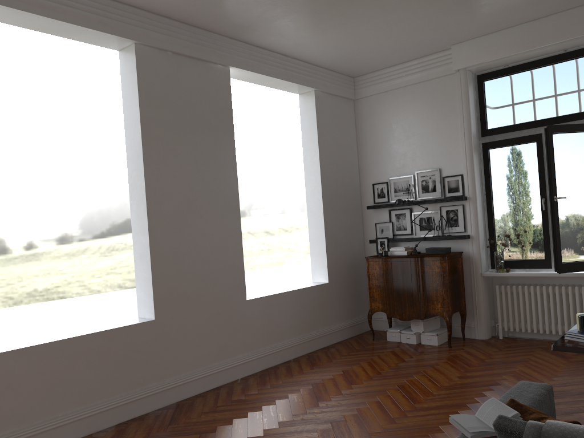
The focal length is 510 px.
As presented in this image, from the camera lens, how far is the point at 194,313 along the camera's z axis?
5426mm

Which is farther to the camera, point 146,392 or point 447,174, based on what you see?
point 447,174

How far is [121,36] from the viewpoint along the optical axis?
490 centimetres

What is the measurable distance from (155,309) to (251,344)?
4.70 feet

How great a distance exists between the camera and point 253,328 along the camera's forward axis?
6.08 metres

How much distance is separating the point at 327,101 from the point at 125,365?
4.68m

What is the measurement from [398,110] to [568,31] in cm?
237

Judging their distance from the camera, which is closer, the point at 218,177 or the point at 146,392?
the point at 146,392

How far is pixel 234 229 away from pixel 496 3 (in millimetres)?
3856

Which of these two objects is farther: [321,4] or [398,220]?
[398,220]

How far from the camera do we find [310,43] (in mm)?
6349

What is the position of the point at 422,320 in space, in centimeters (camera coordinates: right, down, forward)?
(176, 121, 680)

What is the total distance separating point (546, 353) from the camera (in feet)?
19.6

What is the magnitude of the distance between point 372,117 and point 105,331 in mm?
5097

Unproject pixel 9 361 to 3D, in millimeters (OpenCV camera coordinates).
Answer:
(-2247, 1044, 4021)

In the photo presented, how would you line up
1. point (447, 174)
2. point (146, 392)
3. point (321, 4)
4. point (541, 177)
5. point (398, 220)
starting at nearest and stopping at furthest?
point (146, 392), point (321, 4), point (541, 177), point (447, 174), point (398, 220)

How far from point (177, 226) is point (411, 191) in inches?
143

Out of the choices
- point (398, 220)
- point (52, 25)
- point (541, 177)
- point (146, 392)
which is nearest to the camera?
point (52, 25)

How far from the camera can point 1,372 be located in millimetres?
3976

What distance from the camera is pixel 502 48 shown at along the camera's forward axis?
6384 mm

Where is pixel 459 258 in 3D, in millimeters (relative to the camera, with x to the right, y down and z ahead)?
(2275, 387, 6849)

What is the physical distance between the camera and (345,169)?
7.74m

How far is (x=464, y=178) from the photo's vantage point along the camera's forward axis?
690 cm
